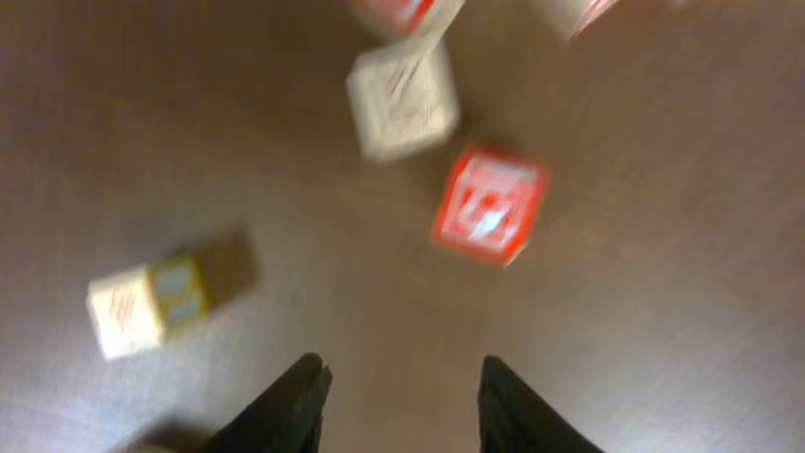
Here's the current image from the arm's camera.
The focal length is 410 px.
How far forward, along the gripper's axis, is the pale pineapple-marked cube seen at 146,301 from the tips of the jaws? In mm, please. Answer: Around 66 millimeters forward.
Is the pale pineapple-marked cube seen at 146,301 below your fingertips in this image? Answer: No.
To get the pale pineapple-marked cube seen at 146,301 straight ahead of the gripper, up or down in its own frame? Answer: You'd move down.
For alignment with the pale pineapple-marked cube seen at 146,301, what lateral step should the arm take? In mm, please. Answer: 104 millimeters to the left or so.
